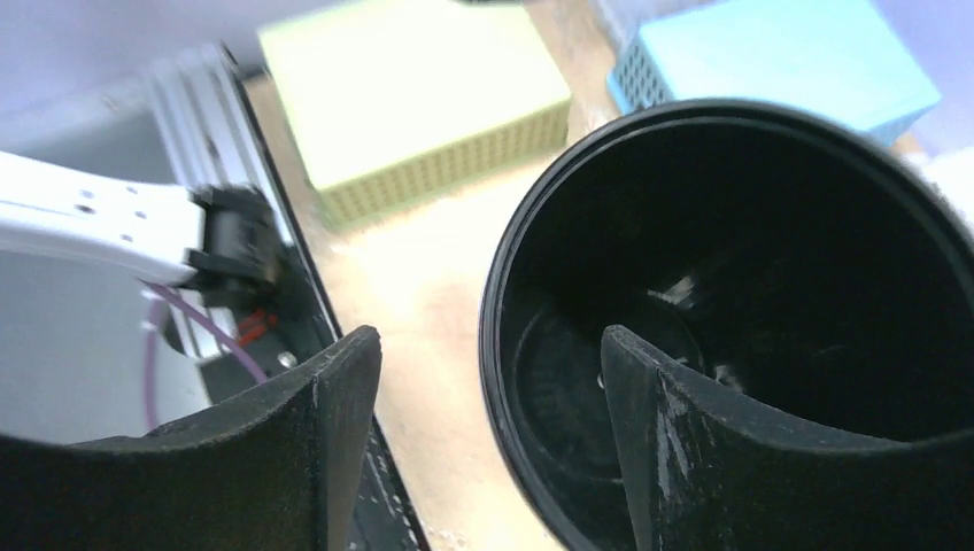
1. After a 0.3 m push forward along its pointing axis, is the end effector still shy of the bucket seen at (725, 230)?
Nope.
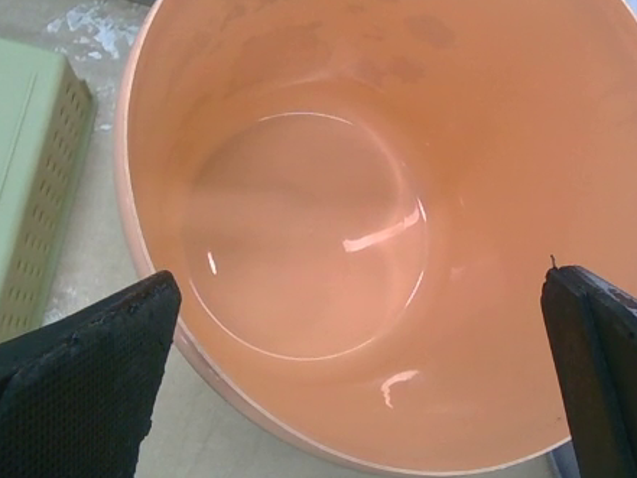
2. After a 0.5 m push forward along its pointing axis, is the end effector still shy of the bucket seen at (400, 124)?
Nope.
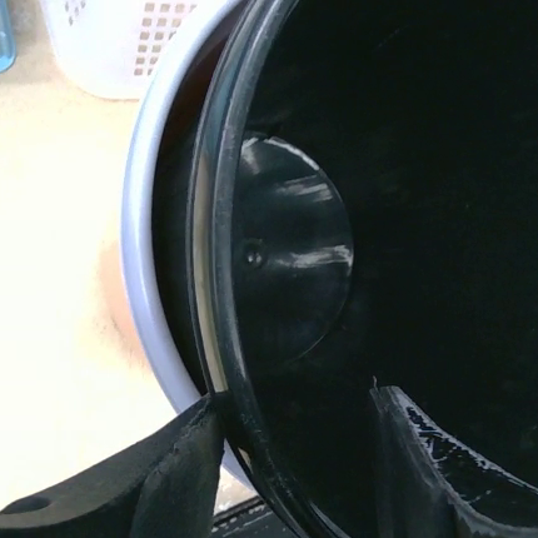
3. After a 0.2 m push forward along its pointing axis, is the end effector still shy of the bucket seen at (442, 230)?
Nope.
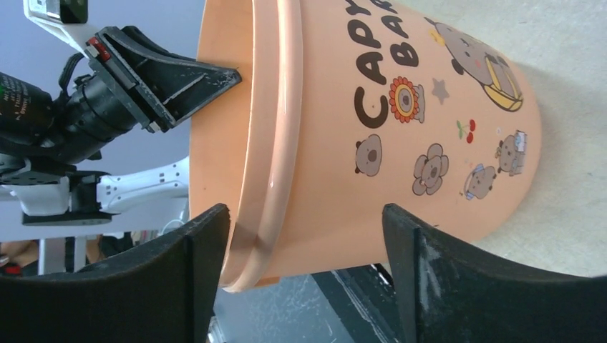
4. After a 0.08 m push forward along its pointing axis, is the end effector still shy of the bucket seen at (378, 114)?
Nope.
